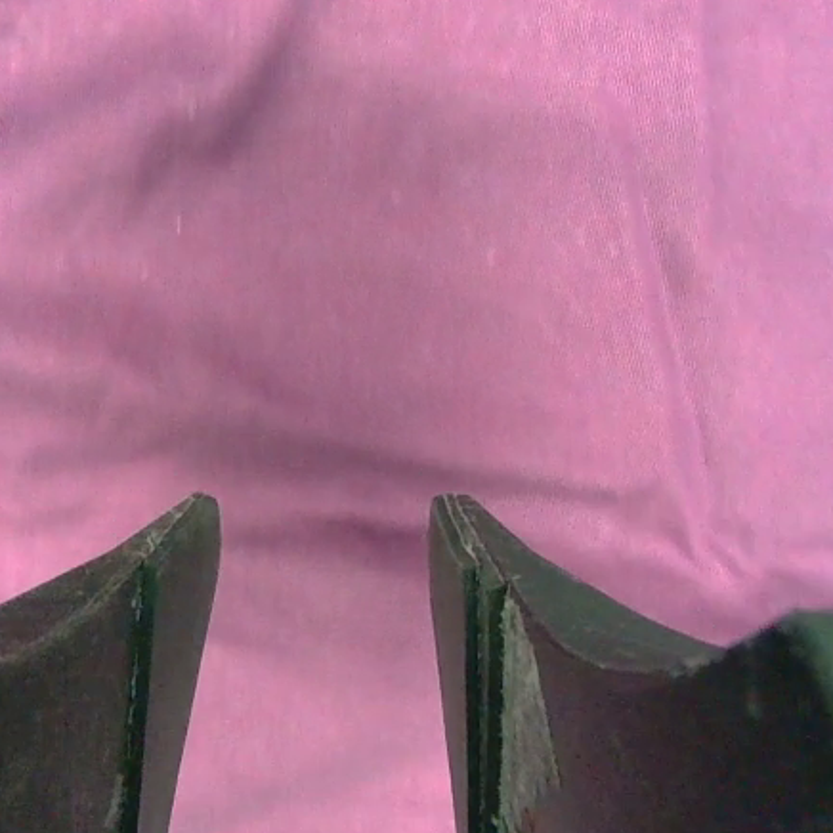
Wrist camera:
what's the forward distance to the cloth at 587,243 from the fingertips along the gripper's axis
2 in
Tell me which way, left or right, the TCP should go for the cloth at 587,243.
right
